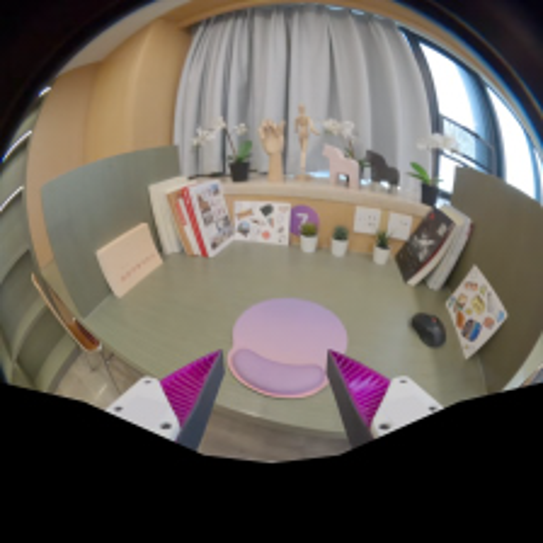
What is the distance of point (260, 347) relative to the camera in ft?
1.25

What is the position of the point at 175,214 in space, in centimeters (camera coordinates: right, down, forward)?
(-32.2, -18.8, 64.3)

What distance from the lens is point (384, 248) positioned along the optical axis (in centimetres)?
63.4

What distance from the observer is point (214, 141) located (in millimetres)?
887

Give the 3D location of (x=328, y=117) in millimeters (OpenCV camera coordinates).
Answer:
(288, -782, 843)

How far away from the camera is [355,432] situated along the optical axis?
0.07 meters

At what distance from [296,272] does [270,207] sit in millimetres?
272

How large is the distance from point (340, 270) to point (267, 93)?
2.888 ft

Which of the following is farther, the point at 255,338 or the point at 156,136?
the point at 156,136

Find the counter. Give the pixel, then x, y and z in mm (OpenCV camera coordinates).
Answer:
(146, 328), at (-290, 133, 416)

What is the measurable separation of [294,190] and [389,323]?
1.664ft

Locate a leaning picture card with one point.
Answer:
(476, 311)

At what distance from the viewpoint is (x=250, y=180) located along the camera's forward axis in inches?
31.09

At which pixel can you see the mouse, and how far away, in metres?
(427,328), 0.354 metres

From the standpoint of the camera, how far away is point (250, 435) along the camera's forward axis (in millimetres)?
809

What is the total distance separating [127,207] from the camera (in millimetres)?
537

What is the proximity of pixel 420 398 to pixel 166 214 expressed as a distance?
0.78m

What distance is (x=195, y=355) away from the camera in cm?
36.7

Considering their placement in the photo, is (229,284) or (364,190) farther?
(364,190)

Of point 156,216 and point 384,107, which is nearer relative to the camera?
point 156,216
